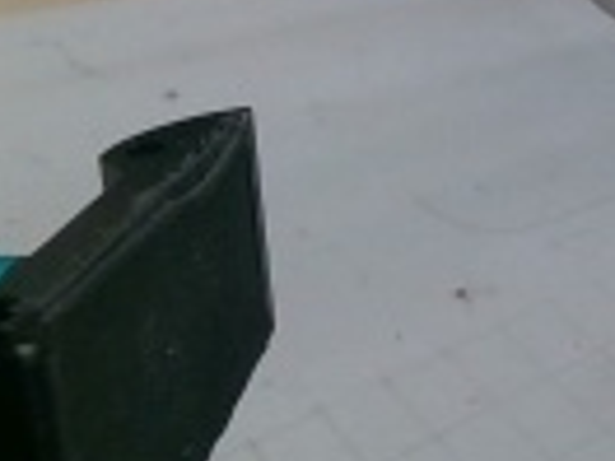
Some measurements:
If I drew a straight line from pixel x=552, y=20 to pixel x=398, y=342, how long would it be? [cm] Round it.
24

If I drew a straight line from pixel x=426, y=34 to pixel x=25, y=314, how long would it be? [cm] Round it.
40

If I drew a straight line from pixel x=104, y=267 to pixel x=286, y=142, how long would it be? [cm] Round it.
31

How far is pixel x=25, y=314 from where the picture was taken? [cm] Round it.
7

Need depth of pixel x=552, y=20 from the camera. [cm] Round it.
47

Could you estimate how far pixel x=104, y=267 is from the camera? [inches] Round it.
3

